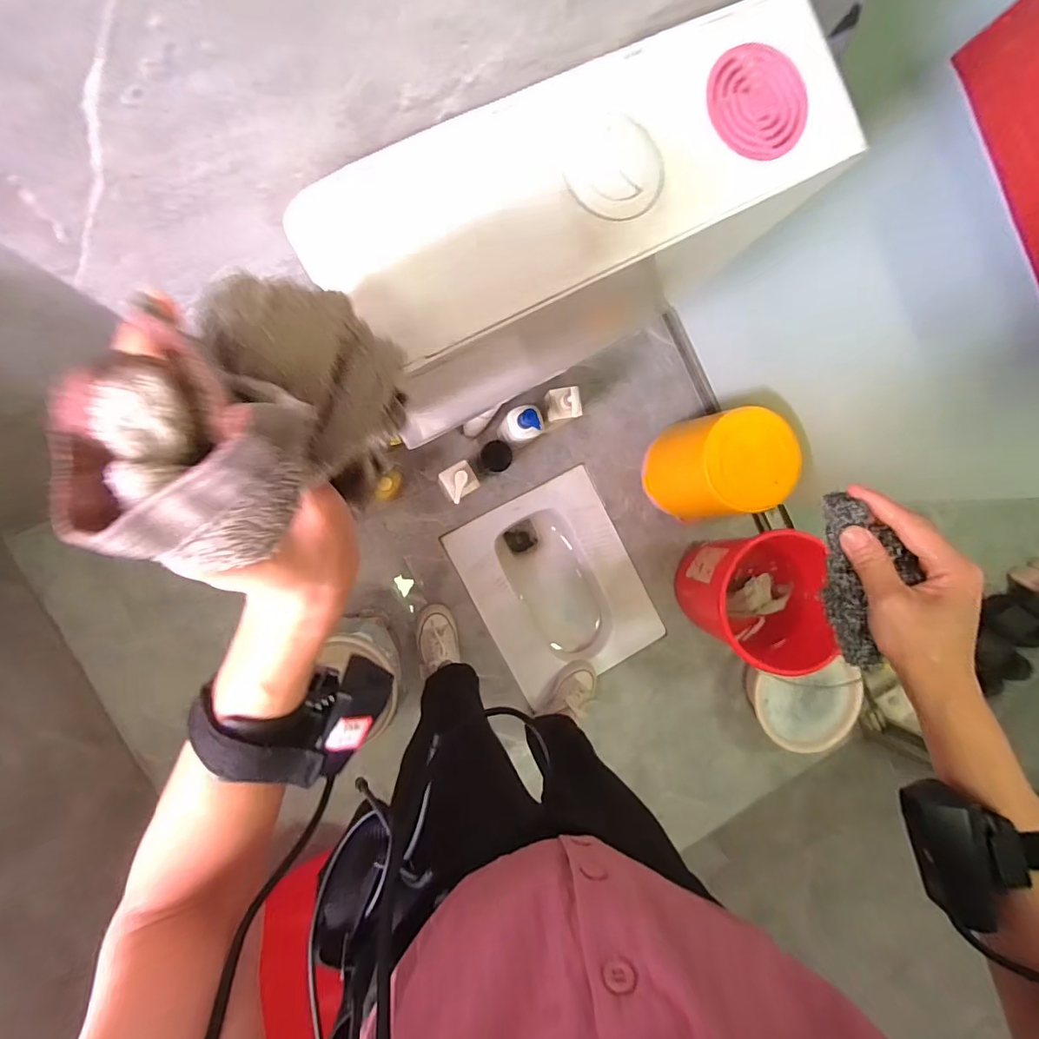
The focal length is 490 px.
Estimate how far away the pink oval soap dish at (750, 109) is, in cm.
30.2
